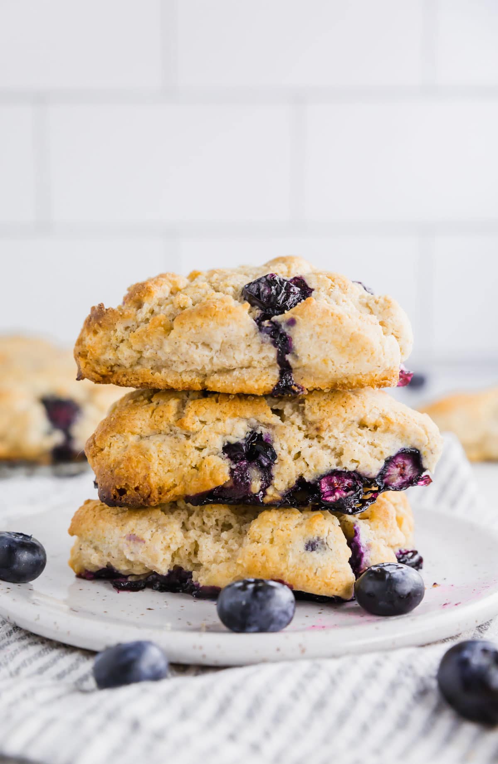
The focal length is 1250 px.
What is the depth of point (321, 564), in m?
0.29
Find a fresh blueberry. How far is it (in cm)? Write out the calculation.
Position in the image: (255, 606)
Endpoints: (216, 607), (295, 605)
Size in pixels = √((295 - 216)² + (607 - 605)²) = 79 px
Physical size ≈ 1.7 cm
Depth = focal length × physical size / size in pixels = 1250 × 1.7 / 79 = 26.9 cm
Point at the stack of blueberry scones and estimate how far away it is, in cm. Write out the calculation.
Position in the image: (250, 434)
Endpoints: (73, 520), (406, 373)
Size in pixels = √((406 - 73)² + (520 - 373)²) = 364 px
Physical size ≈ 8.7 cm
Depth = focal length × physical size / size in pixels = 1250 × 8.7 / 364 = 29.9 cm
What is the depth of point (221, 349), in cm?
28.9
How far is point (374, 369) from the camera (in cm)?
28.6
